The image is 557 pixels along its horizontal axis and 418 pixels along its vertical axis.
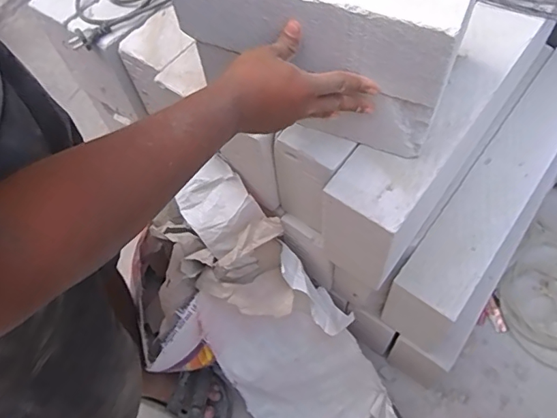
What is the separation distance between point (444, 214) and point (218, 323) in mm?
425

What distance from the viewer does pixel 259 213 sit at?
2.463 ft

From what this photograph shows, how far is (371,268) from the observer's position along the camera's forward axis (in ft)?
2.111

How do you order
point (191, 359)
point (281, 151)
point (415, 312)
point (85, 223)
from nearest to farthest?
1. point (85, 223)
2. point (281, 151)
3. point (415, 312)
4. point (191, 359)

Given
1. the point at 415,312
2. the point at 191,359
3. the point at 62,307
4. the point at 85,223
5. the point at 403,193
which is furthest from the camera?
the point at 191,359

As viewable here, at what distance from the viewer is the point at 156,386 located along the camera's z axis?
0.979 meters

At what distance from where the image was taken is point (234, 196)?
0.748 metres

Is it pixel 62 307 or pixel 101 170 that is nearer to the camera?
pixel 101 170

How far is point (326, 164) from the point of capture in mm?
574

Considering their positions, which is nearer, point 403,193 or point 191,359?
point 403,193

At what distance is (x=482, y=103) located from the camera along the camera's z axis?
597mm

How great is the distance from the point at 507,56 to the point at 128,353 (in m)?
0.631

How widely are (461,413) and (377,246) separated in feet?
1.863

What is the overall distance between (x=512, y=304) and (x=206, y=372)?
2.204 feet

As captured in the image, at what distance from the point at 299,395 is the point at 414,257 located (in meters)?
0.388

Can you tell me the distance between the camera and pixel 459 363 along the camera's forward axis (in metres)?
1.021

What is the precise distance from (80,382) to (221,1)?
0.418 m

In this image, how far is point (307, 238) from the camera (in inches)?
29.62

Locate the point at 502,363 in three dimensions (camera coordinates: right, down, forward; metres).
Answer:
(0.468, 0.321, 1.006)

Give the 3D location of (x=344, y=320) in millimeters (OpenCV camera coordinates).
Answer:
(117, 194, 848)

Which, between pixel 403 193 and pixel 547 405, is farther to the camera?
pixel 547 405

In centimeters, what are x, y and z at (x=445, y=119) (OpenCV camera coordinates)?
(21.1, -11.3, 59.2)

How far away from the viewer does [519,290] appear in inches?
41.50
